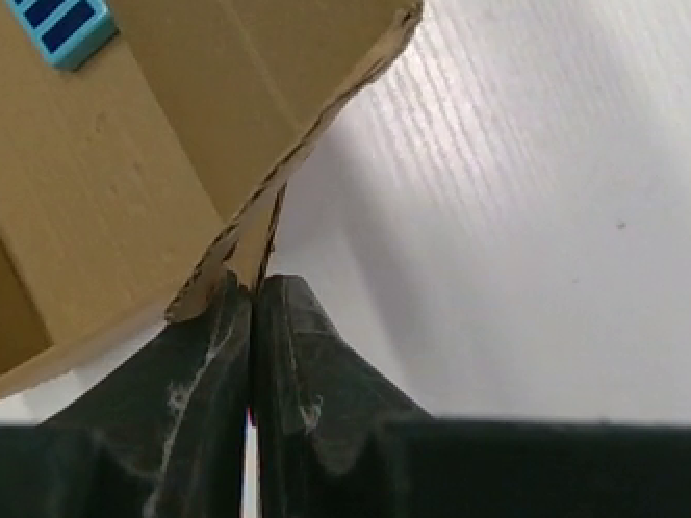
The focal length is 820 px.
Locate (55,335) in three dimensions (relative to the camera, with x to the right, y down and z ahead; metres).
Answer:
(-0.103, 0.028, 0.288)

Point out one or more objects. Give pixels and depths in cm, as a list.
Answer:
- tray [88,194]: 28.3 cm

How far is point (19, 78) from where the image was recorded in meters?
0.283

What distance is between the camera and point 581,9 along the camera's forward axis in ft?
0.904

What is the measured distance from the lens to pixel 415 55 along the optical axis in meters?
0.280

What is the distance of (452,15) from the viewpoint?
0.278m

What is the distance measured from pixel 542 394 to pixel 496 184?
0.236 ft

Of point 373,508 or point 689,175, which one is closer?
point 373,508

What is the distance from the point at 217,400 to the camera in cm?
8.6

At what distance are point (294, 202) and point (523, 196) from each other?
0.253 feet

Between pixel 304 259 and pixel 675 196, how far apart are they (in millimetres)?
124

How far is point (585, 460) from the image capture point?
0.115 feet

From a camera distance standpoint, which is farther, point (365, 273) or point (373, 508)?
point (365, 273)

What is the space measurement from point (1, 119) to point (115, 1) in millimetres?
80

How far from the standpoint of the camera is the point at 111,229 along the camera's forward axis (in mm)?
284

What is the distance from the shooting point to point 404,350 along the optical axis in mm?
289

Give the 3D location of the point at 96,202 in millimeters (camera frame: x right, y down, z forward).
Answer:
(-88, -19, 283)
